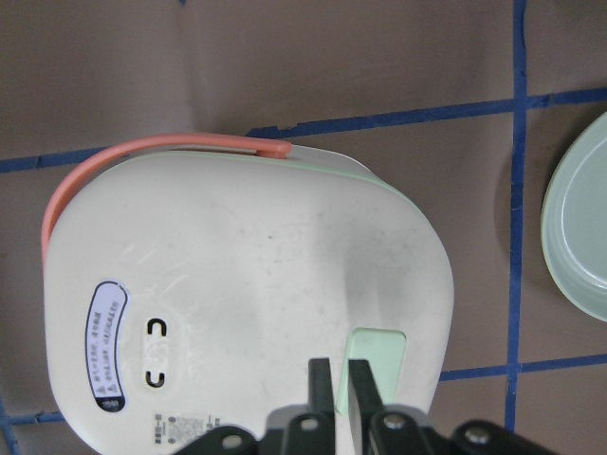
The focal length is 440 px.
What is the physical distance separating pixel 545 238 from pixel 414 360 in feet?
0.69

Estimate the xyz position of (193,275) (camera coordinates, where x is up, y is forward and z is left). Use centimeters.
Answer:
(-2.1, 17.8, 4.7)

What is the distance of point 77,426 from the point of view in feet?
0.65

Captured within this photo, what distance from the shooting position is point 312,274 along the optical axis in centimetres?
17.9

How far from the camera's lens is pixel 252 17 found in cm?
31.9

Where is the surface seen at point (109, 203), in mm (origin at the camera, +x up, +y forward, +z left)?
(9, 176, 80)

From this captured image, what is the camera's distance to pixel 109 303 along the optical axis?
0.591 ft

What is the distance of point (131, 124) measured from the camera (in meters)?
0.34

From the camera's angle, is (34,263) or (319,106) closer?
(319,106)

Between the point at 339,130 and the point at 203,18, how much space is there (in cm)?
12.8

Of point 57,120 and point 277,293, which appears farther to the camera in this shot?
point 57,120

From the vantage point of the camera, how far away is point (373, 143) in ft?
1.13

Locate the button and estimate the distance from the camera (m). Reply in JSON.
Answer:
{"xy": [381, 354], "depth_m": 0.189}

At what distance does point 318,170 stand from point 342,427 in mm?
117

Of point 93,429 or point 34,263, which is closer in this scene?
point 93,429

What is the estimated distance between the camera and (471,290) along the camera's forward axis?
0.38 meters

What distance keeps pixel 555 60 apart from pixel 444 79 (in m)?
0.09

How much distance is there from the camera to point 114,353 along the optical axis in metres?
0.19
